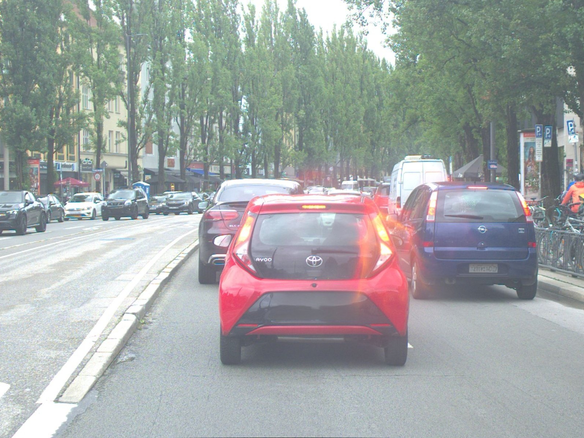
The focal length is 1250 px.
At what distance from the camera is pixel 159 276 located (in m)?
19.8

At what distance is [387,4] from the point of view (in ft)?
124

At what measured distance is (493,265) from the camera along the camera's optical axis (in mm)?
16136

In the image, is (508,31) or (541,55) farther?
(541,55)

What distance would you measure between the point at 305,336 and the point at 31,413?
102 inches

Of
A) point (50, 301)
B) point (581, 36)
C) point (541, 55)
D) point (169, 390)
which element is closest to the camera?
point (169, 390)

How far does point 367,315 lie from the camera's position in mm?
10308

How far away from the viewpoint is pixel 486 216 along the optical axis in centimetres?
1660

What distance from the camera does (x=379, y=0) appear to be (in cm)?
3894

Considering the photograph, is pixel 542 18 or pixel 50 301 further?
pixel 542 18

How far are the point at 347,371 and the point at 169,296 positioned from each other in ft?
22.4

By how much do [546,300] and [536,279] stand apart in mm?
429

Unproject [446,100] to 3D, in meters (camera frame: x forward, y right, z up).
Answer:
(58.91, 7.27, 5.55)

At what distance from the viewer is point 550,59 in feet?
128

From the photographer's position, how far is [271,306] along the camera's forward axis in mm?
10320

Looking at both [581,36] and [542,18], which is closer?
[581,36]

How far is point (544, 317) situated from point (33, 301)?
6315 millimetres

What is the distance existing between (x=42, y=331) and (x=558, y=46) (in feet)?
82.5

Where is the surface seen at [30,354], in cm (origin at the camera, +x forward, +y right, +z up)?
(1094, -229, -118)

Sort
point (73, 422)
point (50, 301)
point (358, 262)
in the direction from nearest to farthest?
point (73, 422)
point (358, 262)
point (50, 301)

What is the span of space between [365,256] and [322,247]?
0.36 meters

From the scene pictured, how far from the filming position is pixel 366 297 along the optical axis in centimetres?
1029

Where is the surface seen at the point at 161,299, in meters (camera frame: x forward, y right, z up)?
(15.86, -1.65, -1.02)
